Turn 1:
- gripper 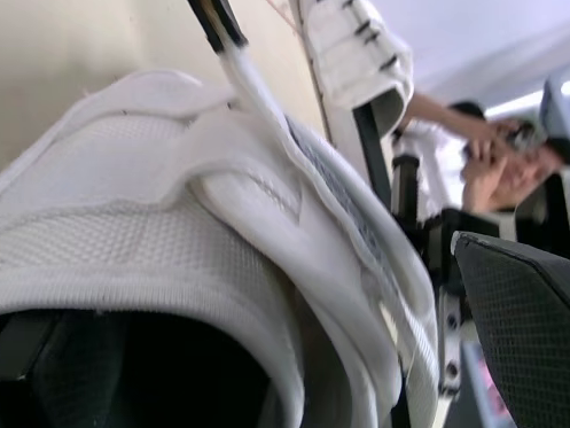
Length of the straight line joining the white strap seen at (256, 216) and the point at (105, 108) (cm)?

approximately 5.1 cm

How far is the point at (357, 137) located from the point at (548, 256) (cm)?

approximately 34.1 cm

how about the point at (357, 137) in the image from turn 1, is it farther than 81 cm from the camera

no

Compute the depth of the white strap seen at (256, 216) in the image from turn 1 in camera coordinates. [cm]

approximately 7.4 cm

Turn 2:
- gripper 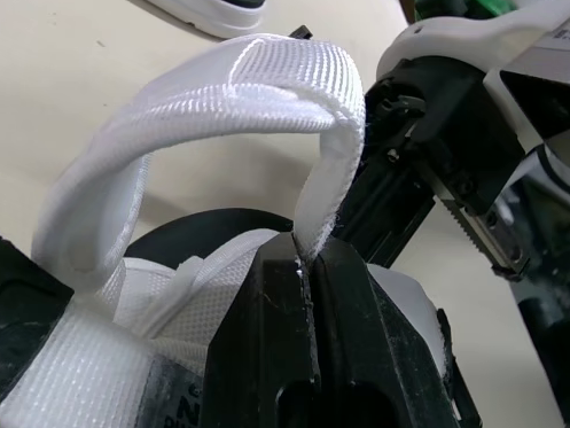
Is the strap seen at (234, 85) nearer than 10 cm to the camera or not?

yes

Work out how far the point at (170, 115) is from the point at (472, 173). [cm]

approximately 11.2 cm

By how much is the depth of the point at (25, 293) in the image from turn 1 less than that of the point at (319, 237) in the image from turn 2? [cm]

2.4 cm

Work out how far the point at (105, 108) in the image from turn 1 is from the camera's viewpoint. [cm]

approximately 10.1 cm

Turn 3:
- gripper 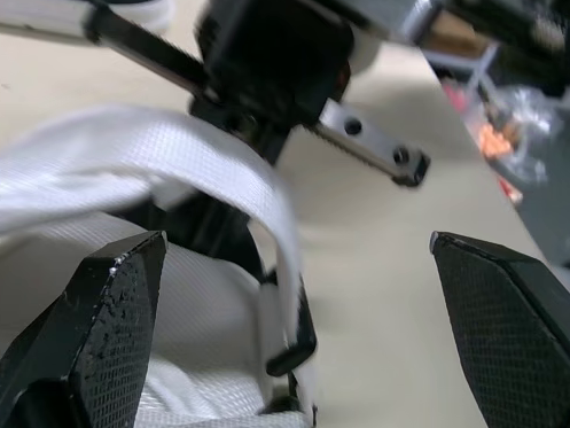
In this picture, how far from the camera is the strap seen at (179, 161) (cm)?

approximately 9.7 cm

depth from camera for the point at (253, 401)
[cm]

approximately 12.7 cm

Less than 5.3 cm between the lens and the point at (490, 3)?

no

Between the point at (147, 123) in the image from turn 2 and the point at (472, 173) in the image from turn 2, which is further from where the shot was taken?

the point at (472, 173) in the image from turn 2

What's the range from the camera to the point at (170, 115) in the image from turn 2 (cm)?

approximately 6.0 cm

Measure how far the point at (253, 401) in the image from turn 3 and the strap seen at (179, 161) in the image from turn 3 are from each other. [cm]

approximately 7.2 cm

